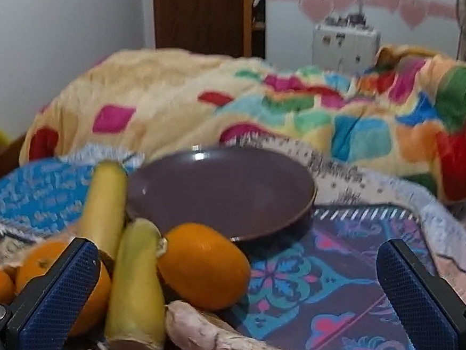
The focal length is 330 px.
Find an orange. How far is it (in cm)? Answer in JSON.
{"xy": [202, 265], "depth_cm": 18.6}
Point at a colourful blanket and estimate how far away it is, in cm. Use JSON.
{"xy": [301, 118], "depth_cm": 65.5}
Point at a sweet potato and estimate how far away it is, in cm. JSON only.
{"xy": [242, 345], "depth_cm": 14.2}
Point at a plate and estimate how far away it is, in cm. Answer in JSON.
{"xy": [221, 193], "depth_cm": 34.4}
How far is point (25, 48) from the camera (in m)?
1.368
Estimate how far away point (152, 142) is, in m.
0.608
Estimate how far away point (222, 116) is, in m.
0.582
